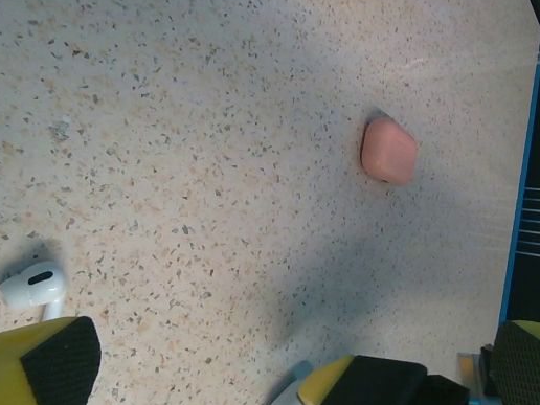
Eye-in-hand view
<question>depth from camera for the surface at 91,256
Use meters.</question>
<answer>Around 0.175 meters.</answer>
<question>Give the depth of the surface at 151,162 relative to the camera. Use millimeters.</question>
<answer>Maybe 190 millimeters.</answer>
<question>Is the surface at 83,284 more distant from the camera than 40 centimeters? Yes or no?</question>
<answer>no</answer>
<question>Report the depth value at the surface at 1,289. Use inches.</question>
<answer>Approximately 5.9 inches.</answer>
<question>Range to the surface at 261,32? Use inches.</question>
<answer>I'd estimate 9.0 inches.</answer>
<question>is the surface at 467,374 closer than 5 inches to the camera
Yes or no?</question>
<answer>no</answer>
